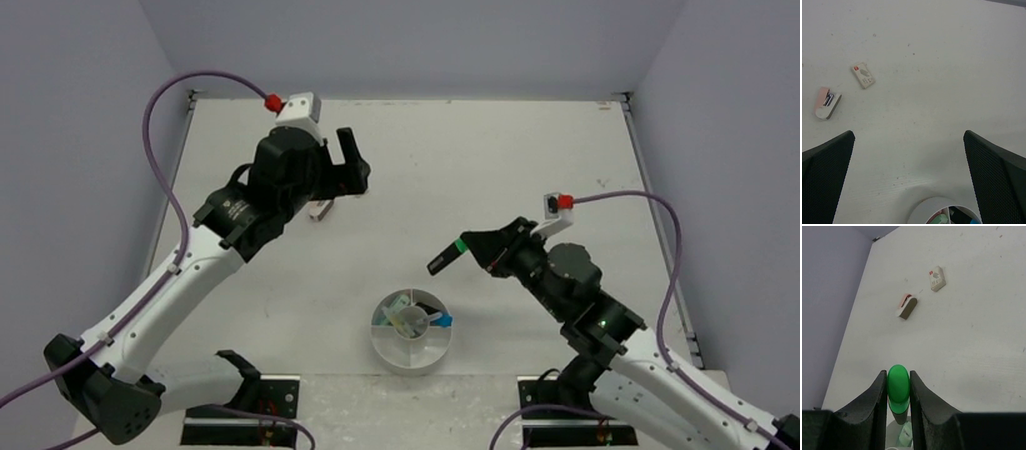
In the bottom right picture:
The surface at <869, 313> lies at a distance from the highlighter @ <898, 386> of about 23 inches.
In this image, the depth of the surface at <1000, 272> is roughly 15 inches.
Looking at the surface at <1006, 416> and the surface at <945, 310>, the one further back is the surface at <945, 310>.
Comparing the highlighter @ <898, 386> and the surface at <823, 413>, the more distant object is the highlighter @ <898, 386>.
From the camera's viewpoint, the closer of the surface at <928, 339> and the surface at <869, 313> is the surface at <928, 339>.
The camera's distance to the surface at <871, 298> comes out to 28 inches.
